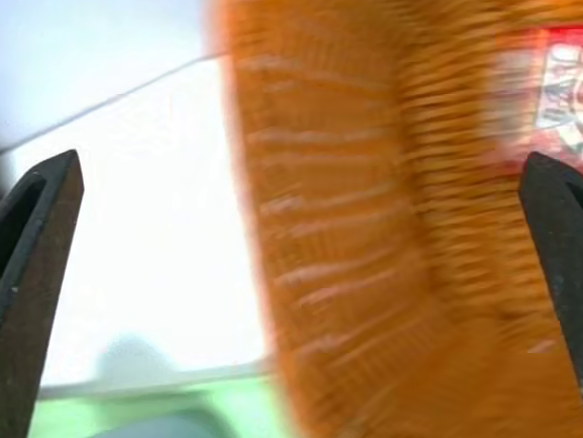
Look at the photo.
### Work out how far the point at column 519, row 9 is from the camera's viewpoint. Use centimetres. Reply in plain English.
The point at column 519, row 9 is at a depth of 26.5 cm.

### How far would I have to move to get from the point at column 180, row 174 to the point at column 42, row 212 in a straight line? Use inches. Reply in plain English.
Measured in 3D, the distance from the point at column 180, row 174 to the point at column 42, row 212 is 10.6 in.

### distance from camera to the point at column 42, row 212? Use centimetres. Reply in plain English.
The depth of the point at column 42, row 212 is 9.6 cm.

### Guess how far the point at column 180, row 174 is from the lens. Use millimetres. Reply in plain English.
Measured from the camera, the point at column 180, row 174 is 364 mm away.

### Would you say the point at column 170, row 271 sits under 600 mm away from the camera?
yes

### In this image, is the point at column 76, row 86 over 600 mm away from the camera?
no

